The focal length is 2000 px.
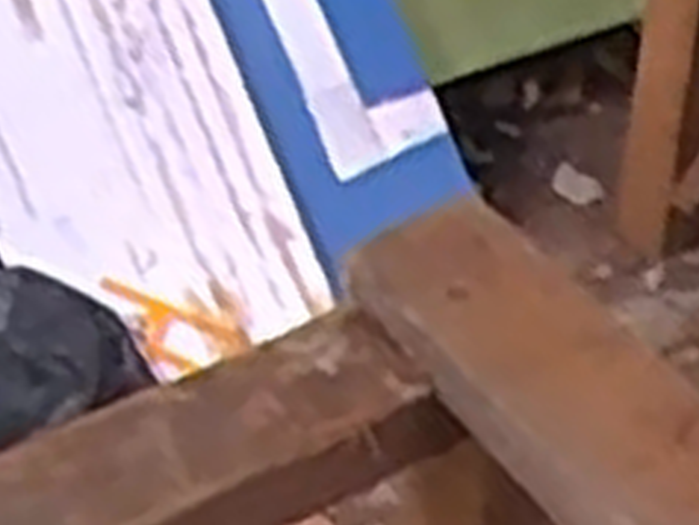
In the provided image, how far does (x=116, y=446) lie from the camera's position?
624mm

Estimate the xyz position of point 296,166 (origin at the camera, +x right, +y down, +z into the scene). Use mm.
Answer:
(-33, -61, 1276)

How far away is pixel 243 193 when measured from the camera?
1249 mm

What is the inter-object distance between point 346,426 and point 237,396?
0.116ft

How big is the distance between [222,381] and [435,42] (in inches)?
29.43

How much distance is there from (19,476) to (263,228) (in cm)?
63.2

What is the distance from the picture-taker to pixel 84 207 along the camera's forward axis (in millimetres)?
1211

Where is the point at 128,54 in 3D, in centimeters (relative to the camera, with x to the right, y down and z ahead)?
(-13.3, -12.7, 124.2)

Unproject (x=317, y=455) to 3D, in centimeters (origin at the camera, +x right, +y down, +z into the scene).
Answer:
(-0.9, 6.0, 63.5)

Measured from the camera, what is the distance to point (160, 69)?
1248 millimetres

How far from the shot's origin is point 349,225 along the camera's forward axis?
50.12 inches

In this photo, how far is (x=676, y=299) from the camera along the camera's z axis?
4.239 ft

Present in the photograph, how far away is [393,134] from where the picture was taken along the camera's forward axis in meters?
1.31

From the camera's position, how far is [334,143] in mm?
1293

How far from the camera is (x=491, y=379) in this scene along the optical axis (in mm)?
624
